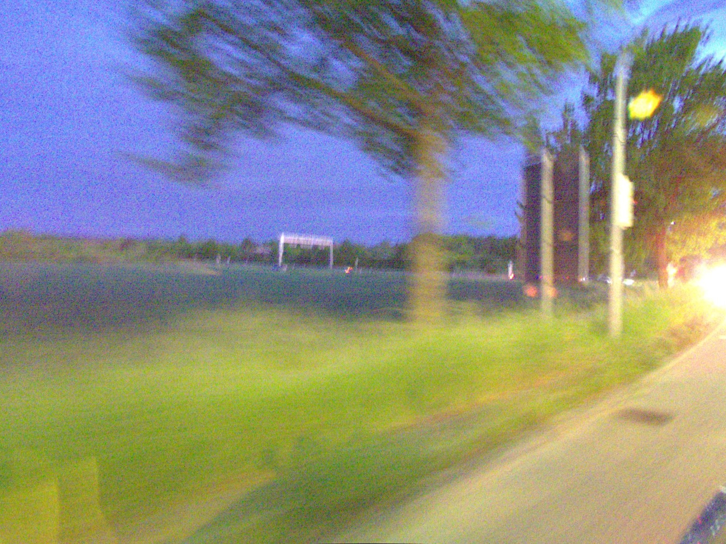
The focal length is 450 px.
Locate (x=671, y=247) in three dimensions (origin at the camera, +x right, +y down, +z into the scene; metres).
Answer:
(15.25, -1.17, 21.90)

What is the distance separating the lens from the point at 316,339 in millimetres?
14984

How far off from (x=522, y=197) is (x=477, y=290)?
134ft

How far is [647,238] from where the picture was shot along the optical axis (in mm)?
20102

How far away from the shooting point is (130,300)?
3335 centimetres

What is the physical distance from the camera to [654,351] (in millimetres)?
7418

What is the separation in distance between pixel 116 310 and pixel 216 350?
621 inches

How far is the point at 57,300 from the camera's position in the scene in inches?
1263

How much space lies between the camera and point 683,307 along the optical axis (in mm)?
10447

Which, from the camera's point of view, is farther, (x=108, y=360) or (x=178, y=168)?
(x=108, y=360)

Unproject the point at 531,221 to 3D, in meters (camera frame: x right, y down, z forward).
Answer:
(3.96, -1.14, 10.49)

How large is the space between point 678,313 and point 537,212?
3644 mm

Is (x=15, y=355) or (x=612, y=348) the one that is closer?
(x=612, y=348)

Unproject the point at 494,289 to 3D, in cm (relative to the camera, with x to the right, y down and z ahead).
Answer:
(1511, 195, 5152)

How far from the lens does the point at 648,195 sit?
20.3 metres

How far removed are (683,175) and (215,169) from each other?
63.4ft

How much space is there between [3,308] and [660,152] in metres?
34.5

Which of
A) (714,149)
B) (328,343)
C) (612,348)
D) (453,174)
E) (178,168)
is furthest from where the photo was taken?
(714,149)

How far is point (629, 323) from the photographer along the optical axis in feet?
28.0

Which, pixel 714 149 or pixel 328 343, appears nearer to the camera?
pixel 328 343

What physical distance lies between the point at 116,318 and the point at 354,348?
13.7m

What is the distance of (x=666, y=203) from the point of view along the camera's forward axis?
1977 centimetres

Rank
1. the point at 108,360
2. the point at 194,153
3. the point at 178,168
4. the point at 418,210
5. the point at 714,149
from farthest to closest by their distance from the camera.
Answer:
1. the point at 714,149
2. the point at 108,360
3. the point at 178,168
4. the point at 194,153
5. the point at 418,210
